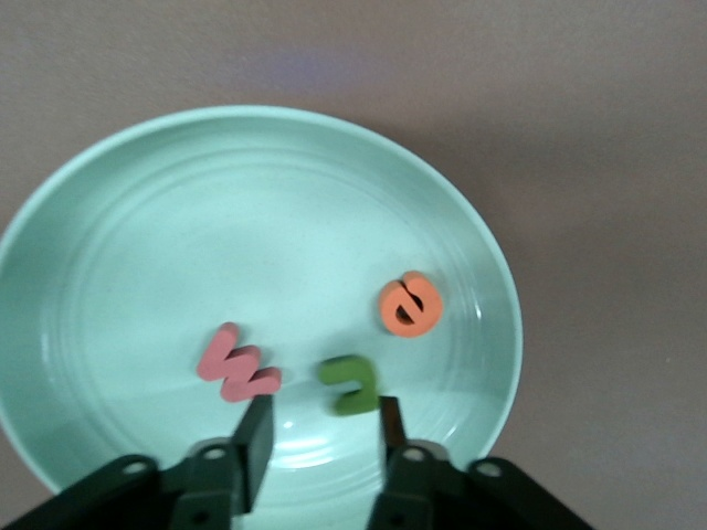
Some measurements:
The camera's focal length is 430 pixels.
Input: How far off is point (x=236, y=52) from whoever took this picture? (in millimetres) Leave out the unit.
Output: 148
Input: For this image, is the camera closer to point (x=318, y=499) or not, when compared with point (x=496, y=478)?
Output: Nope
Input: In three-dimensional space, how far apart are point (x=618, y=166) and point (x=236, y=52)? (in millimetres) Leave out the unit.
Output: 153
